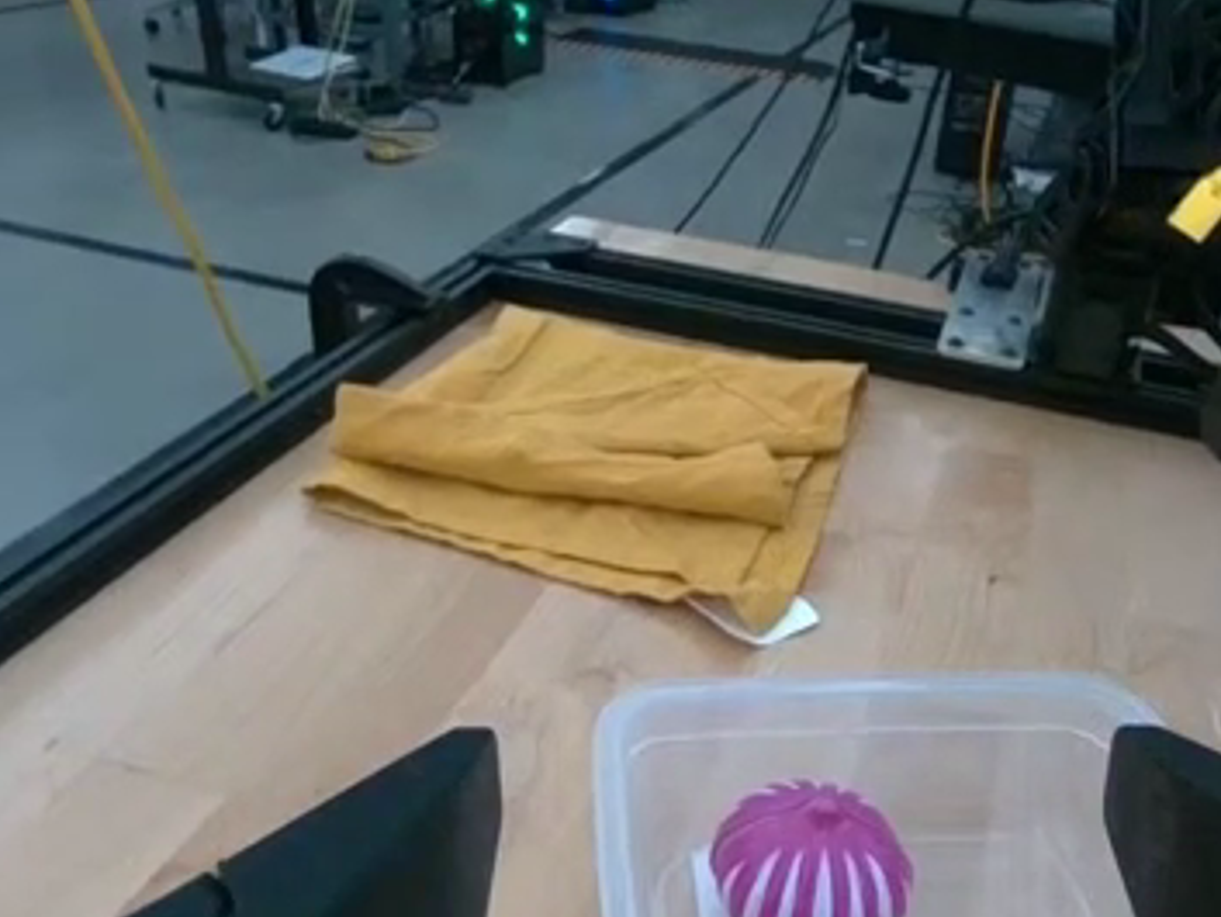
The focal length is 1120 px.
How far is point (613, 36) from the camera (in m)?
5.686
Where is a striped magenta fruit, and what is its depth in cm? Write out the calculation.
Position in the image: (814, 870)
Endpoints: (734, 916), (892, 829)
Apparent span = √((892 - 734)² + (916 - 829)²) = 180 px
Real span ≈ 5.0 cm
Depth = focal length · real span / apparent span = 1120 · 5.0 / 180 = 31.1 cm
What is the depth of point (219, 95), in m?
4.359
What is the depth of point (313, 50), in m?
4.380
